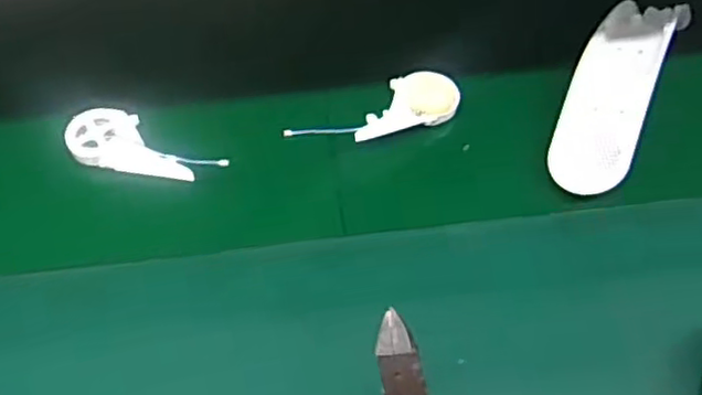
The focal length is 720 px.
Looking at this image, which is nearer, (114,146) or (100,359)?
(100,359)

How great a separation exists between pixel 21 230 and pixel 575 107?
0.42m

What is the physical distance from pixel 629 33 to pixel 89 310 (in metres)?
0.42

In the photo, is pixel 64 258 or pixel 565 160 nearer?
pixel 565 160

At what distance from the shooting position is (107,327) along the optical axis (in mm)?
452

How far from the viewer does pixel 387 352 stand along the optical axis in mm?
321

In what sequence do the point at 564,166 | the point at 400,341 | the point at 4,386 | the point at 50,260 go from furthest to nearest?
the point at 50,260
the point at 564,166
the point at 4,386
the point at 400,341

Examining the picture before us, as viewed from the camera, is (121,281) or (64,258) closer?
(121,281)

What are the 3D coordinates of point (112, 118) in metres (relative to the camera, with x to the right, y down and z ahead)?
(-0.168, -0.056, 0.505)

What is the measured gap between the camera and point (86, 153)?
1.609ft

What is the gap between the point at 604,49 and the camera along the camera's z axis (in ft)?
1.70

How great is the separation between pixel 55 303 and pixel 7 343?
3.6cm

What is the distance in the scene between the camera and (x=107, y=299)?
45.8 centimetres

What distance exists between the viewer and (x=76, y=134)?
496 millimetres

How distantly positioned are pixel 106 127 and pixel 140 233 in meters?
0.11

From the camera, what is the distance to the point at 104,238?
22.36 inches

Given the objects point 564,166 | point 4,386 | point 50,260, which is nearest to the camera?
point 4,386

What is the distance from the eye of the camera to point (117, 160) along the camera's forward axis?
1.612ft

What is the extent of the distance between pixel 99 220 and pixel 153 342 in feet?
0.53

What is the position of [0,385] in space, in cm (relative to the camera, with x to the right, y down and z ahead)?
(-21.0, 11.3, 43.0)

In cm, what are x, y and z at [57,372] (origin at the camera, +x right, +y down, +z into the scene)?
(-18.0, 10.7, 43.9)

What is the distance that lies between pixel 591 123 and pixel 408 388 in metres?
0.25

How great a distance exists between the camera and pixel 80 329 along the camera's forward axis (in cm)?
45.0
